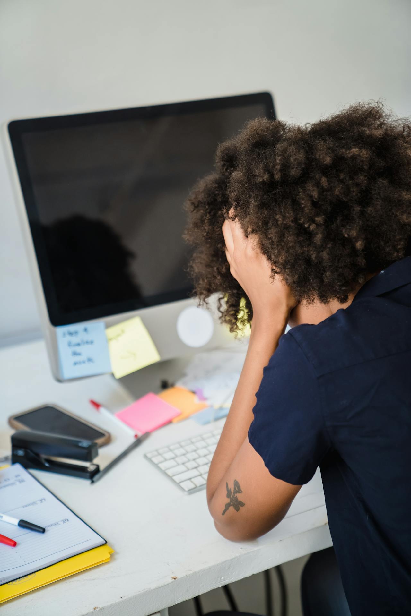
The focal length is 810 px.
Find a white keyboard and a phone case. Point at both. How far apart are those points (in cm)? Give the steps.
White keyboard: at (187, 460), depth ≈ 104.0 cm
Phone case: at (21, 424), depth ≈ 114.7 cm
Difference in the image plane ≈ 24.1 cm
Depth difference = 114.7 - 104.0 = 10.7 cm
Total distance = √(difference in the image plane² + depth difference²) = √(24.1² + 10.7²) = 26.4 cm
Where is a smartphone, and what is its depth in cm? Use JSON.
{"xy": [59, 423], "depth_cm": 114.4}
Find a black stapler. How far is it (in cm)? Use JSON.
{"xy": [52, 449], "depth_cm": 104.1}
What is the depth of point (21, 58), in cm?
140.4
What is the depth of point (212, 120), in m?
1.238
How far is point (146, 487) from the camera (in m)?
1.001
